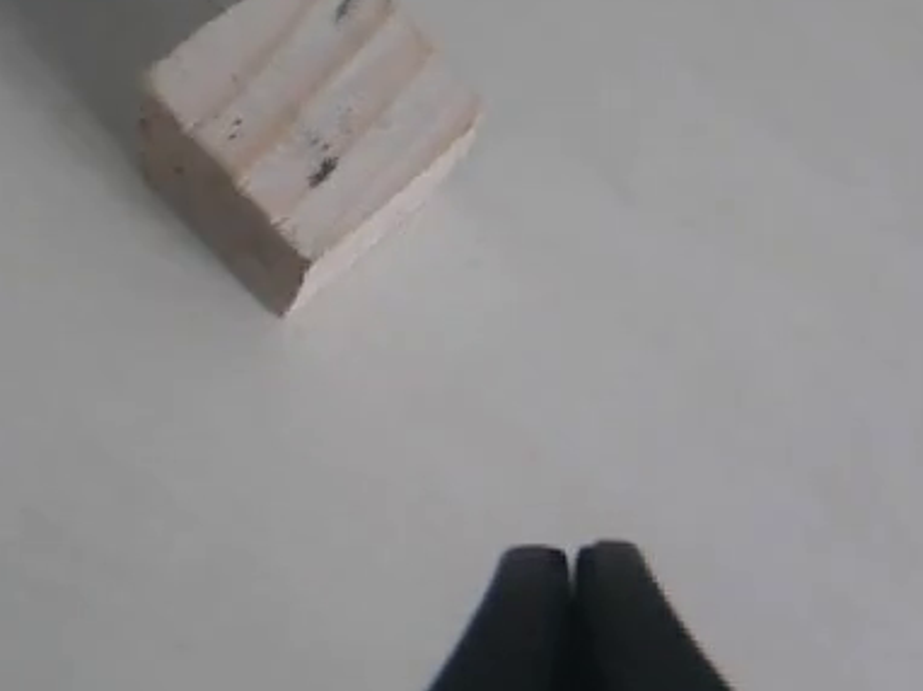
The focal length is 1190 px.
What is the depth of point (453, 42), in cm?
30.0
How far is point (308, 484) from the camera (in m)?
0.264
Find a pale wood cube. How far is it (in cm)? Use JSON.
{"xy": [305, 119], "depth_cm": 23.1}
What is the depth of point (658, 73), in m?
0.316
